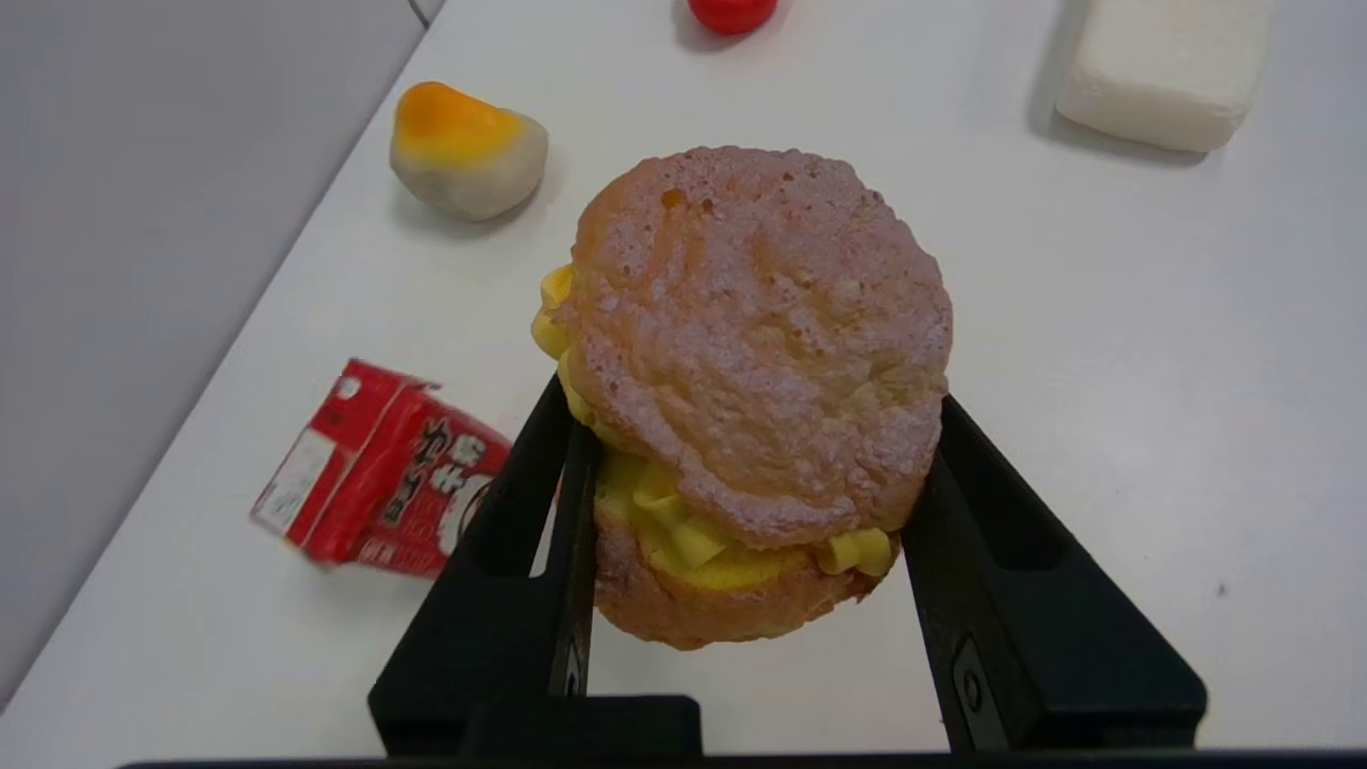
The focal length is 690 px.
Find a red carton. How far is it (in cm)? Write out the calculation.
Position in the image: (372, 495)
Endpoints: (329, 564), (436, 399)
Size in pixels = √((436 - 329)² + (564 - 399)²) = 197 px
Physical size ≈ 4.8 cm
Distance = focal length × physical size / size in pixels = 690 × 4.8 / 197 = 16.8 cm
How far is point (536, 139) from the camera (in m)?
0.276
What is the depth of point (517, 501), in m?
0.102
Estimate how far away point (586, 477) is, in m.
0.107
